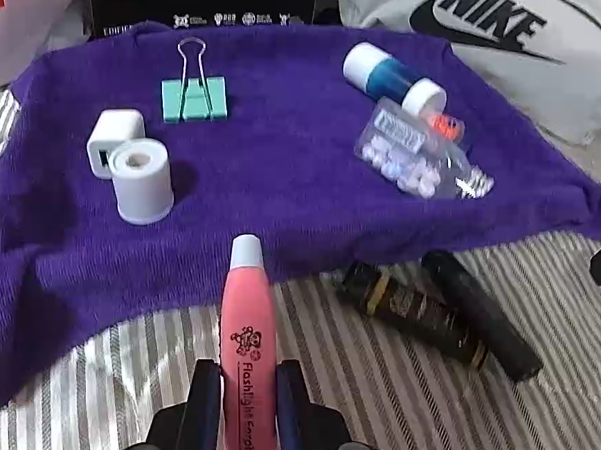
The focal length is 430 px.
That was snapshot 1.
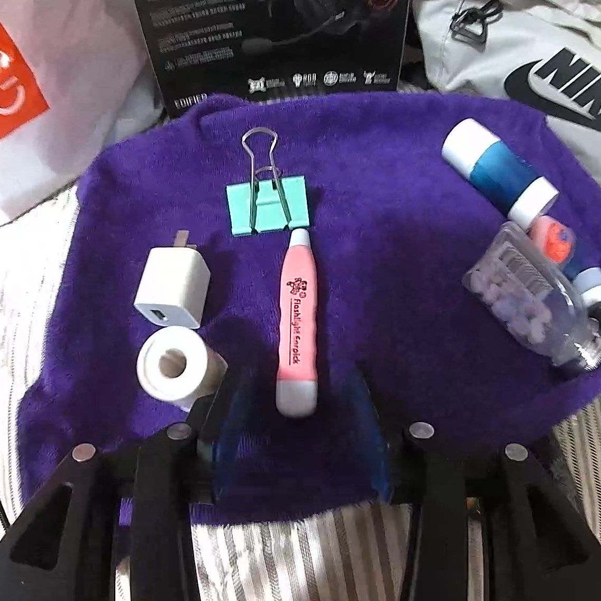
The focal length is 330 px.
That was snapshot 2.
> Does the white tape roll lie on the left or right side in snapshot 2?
Left
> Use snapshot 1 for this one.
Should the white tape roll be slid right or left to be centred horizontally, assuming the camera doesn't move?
Right
